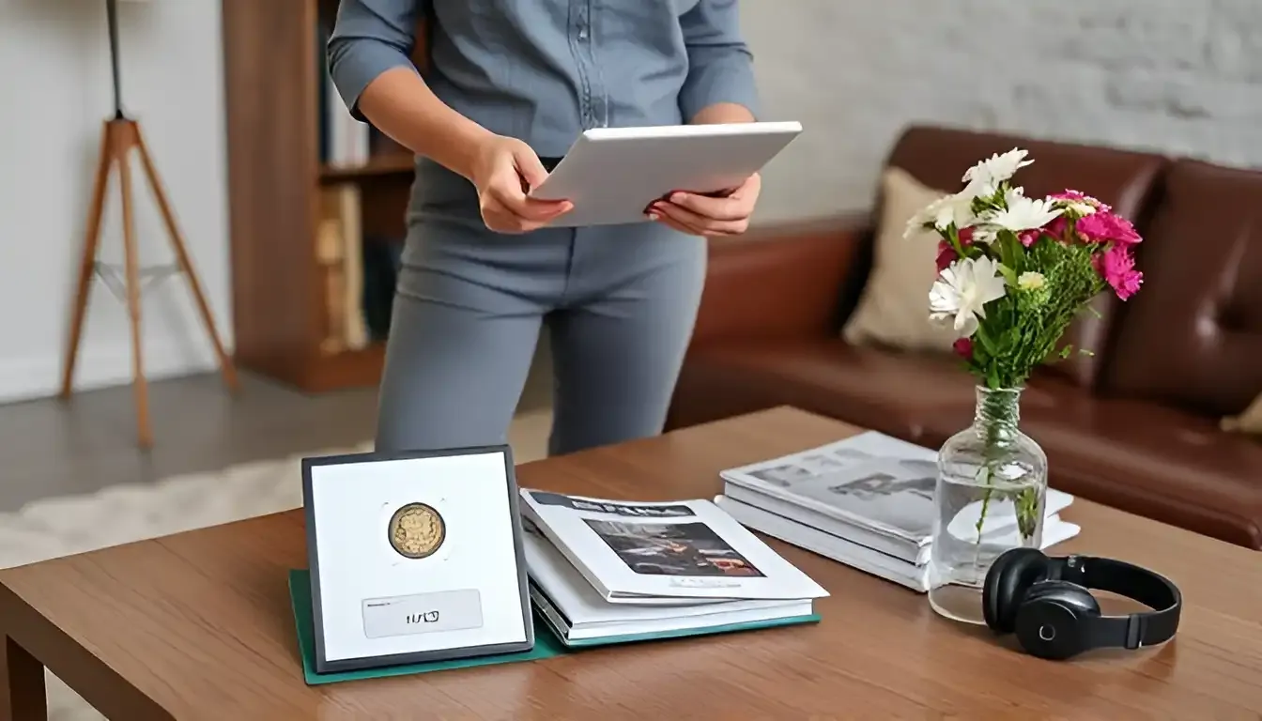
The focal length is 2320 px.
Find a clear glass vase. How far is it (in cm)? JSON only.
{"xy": [984, 502], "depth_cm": 195.9}
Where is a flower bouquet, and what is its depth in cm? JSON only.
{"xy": [1006, 343], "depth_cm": 188.9}
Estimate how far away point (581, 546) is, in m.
1.97
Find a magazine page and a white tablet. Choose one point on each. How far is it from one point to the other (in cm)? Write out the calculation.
Magazine page: pixel (663, 549), depth ≈ 200.7 cm
White tablet: pixel (656, 165), depth ≈ 206.4 cm
Difference in the image plane ≈ 33.7 cm
Depth difference = 206.4 − 200.7 = 5.7 cm
Total distance = √(difference in the image plane² + depth difference²) = √(33.7² + 5.7²) = 34.2 cm
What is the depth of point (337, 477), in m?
1.91
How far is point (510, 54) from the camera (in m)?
2.21
